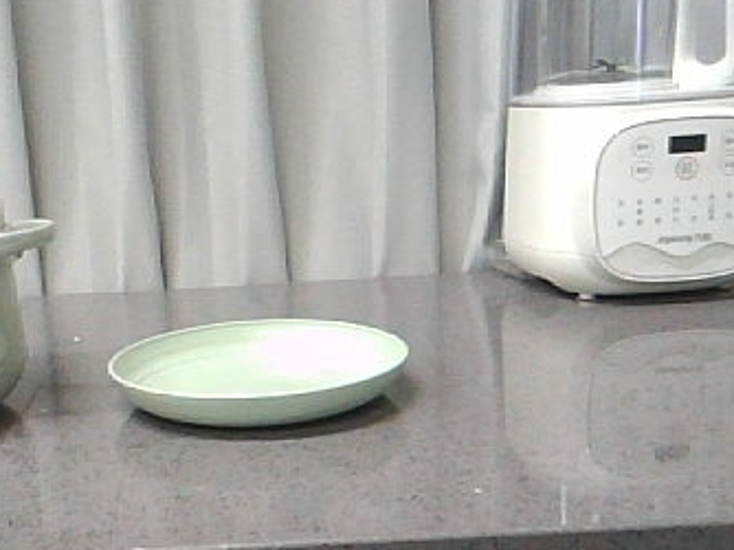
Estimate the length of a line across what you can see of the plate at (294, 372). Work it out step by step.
True span: about 18.7 cm
Endpoints: (110, 372), (398, 372)
Span in the image = 398 - 110 = 288 px
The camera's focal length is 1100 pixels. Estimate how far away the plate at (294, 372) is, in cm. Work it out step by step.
Depth = focal length * true span / span in the image = 1100 * 18.7 / 288 = 71.4 cm
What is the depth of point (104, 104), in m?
1.067
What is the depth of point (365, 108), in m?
1.070
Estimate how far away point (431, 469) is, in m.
0.578
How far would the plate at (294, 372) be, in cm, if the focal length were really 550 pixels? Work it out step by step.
Depth = focal length * true span / span in the image = 550 * 18.7 / 288 = 35.7 cm
